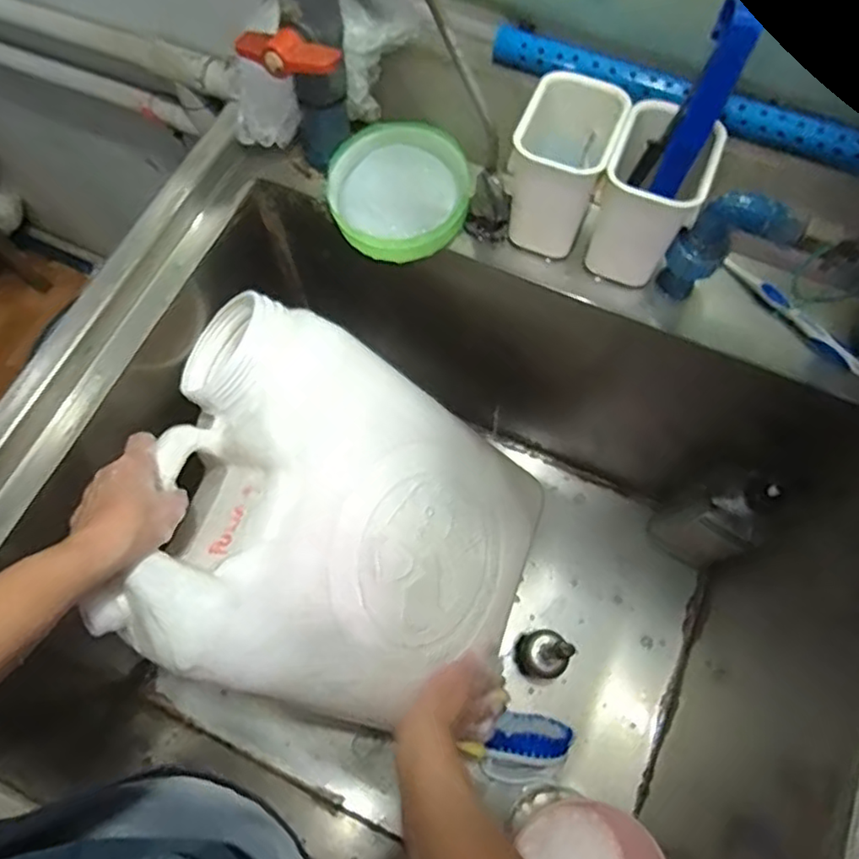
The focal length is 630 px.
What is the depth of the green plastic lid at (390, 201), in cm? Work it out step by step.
Opposite edges: (326, 192), (472, 192)
True span ≈ 12.9 cm
Span in pixels = 472 - 326 = 146 px
Depth = focal length × true span / span in pixels = 630 × 12.9 / 146 = 55.7 cm
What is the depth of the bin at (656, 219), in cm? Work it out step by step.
Opposite edges: (675, 104), (609, 282)
True span ≈ 15.1 cm
Span in pixels = √((675 - 609)² + (282 - 104)²) = 190 px
Depth = focal length × true span / span in pixels = 630 × 15.1 / 190 = 50.1 cm
